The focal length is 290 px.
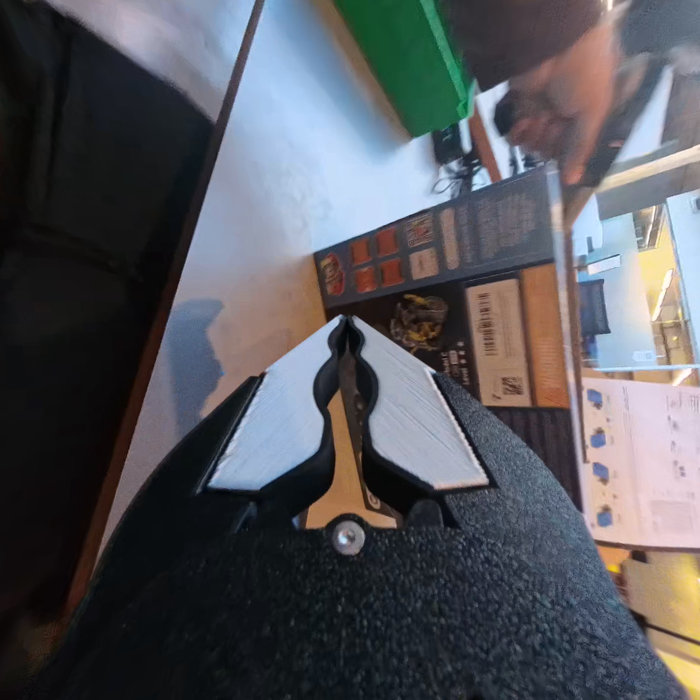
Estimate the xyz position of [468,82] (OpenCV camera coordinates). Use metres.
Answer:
(0.209, -0.472, 0.519)

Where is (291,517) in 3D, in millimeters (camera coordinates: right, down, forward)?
(-11, 33, 58)

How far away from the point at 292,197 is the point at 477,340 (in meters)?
0.239

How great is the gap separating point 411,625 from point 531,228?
0.769 ft

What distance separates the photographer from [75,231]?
24.2 cm

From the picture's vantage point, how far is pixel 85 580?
0.173 meters

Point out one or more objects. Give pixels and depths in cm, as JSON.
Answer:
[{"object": "green bin", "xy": [409, 64], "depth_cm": 43.1}, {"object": "table", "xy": [284, 170], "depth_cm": 30.7}]

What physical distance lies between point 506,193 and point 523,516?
0.221 meters

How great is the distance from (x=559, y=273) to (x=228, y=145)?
0.287 m

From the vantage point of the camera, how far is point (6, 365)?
0.673 feet

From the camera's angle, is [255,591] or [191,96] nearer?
[255,591]

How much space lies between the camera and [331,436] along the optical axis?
0.252ft

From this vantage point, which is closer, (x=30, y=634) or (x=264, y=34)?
(x=30, y=634)

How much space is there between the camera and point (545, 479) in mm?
66

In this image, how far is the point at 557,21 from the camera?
22.6cm

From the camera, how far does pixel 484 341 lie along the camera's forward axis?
0.768ft

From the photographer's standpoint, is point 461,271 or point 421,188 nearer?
point 461,271

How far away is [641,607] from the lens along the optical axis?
3873 mm
